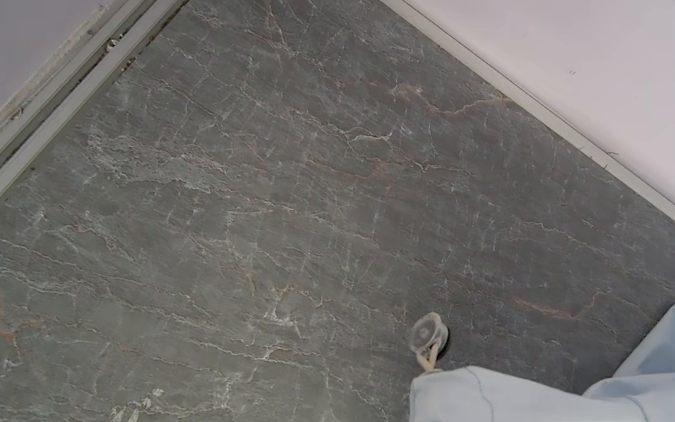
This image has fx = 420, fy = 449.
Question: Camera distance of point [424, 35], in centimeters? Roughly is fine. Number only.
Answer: 47

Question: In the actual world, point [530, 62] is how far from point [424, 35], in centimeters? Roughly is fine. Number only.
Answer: 12

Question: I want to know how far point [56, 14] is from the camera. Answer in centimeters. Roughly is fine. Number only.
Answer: 44

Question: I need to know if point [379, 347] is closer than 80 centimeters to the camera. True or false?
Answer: True

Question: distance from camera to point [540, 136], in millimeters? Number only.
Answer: 457

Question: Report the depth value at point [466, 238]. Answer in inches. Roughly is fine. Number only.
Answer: 16

